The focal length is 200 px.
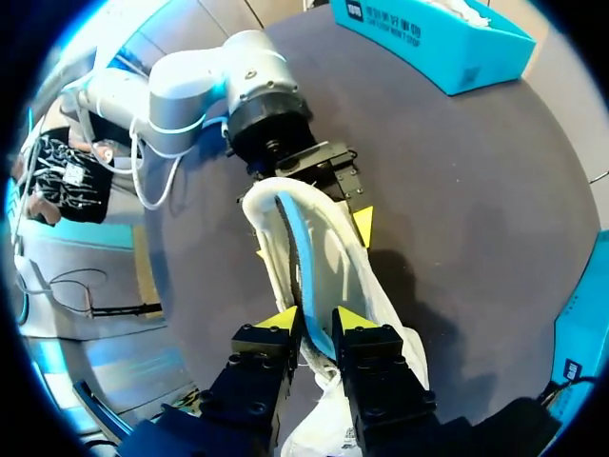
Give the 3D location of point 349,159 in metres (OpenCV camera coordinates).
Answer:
(0.031, -0.073, 0.185)

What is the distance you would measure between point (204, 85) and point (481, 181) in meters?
0.377

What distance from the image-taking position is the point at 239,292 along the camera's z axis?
0.251 metres

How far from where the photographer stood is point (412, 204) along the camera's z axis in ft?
0.686

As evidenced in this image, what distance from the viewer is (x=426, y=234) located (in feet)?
0.660

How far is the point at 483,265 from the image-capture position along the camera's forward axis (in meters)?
0.176

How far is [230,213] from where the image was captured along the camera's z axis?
0.271 m

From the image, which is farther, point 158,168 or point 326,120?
point 158,168

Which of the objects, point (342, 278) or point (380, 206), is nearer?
point (342, 278)

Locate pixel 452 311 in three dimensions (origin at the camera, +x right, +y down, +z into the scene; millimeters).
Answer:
(155, 90, 181)

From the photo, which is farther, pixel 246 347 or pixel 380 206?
pixel 380 206

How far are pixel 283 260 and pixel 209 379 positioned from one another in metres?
0.313

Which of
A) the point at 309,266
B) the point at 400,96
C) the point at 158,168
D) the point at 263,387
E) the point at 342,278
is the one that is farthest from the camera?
the point at 158,168

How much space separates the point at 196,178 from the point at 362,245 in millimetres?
307

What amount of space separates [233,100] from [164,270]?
331 millimetres

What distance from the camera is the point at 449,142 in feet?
0.664

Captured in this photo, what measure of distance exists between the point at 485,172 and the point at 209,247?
40.9 centimetres

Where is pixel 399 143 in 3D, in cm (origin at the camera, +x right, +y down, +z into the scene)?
(10.3, -11.5, 22.1)

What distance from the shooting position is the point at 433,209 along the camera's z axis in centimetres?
20.2

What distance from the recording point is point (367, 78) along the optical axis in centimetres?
24.4

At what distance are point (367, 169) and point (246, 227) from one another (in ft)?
0.569

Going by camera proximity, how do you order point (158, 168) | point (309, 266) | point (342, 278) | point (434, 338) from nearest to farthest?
point (309, 266), point (342, 278), point (434, 338), point (158, 168)

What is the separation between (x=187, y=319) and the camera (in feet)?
0.901
